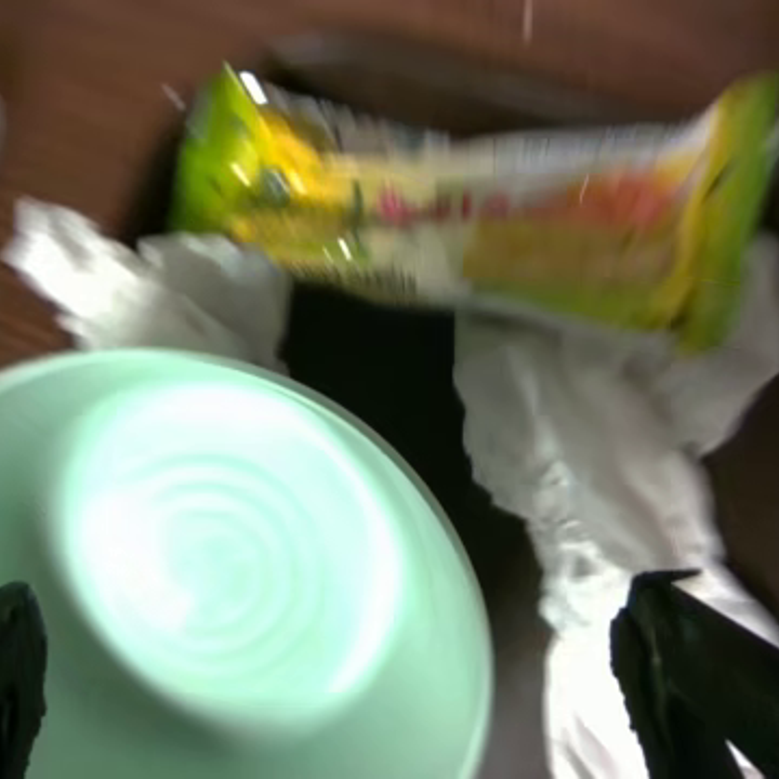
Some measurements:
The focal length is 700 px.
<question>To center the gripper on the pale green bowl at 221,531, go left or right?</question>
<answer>left</answer>
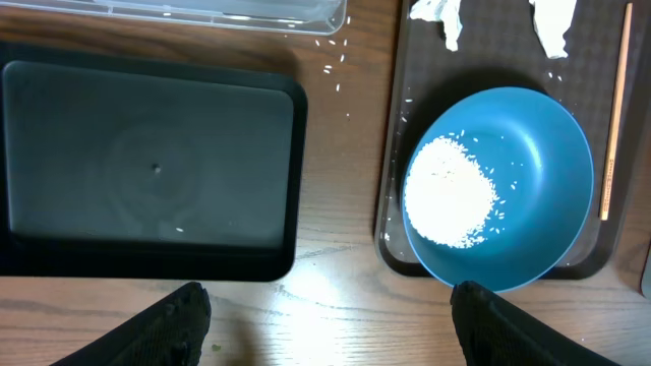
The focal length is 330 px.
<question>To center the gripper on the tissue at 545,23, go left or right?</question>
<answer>right</answer>
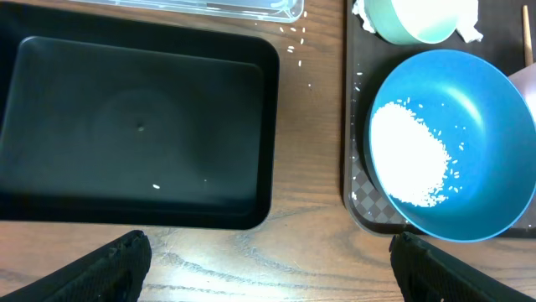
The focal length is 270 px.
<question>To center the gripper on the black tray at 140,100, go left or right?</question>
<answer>left</answer>
